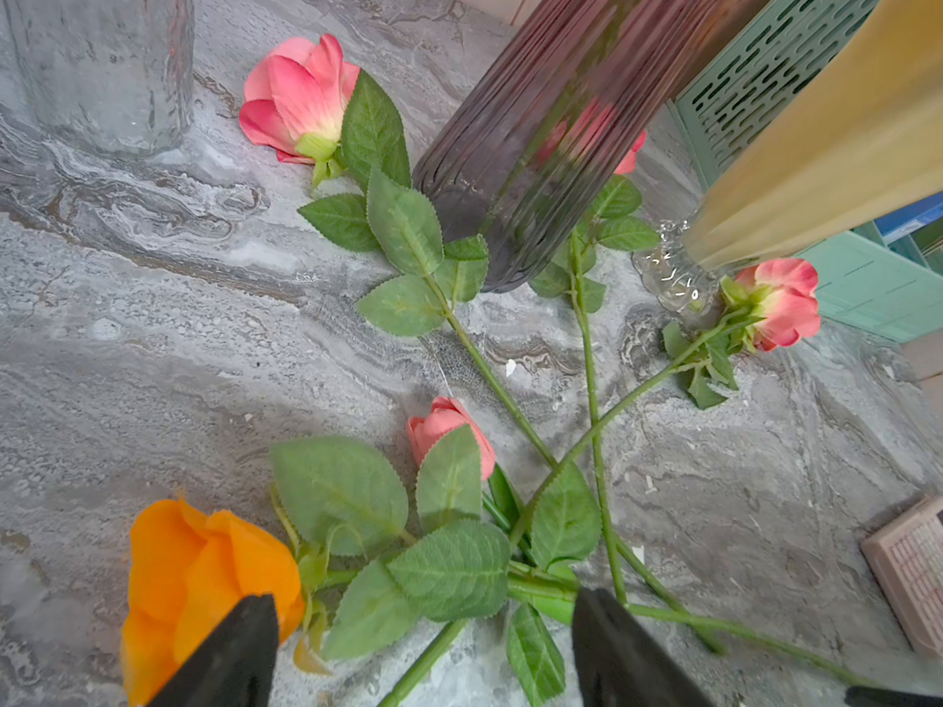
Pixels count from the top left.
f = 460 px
How much should the end effector move right or left, up or down, and forward or back to get to the small pink tulip at (302, 82)? -> left: 2.6 inches, up: 3.7 inches, forward: 8.6 inches
How far is the orange rose at (211, 561) in front of your fingers, counting only the gripper's forward direction? -> 1.4 inches
How far should the end effector advance along its axis to be level with the pink rose at (447, 415)? -> 4.7 inches
Determine how far the end effector tips are from the thin green stem at (420, 669). -> 4.6 inches
distance left right from fingers to the pink rose at (447, 415)? -> right: 0.4 inches
